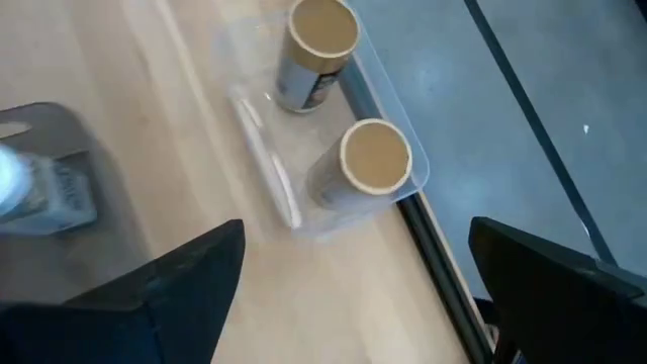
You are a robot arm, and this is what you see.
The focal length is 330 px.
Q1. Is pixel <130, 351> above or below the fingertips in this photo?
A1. below

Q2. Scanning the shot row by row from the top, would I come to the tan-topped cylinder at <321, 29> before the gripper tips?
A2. yes

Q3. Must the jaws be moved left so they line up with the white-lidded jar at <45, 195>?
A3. yes

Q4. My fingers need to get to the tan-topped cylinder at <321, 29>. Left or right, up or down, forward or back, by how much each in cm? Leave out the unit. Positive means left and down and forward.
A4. [1.1, -7.8, 20.0]

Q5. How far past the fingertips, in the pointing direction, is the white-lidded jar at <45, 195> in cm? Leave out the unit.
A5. 10.5

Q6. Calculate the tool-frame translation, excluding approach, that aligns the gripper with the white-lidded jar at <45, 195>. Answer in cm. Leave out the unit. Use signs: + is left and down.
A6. [19.6, 3.0]

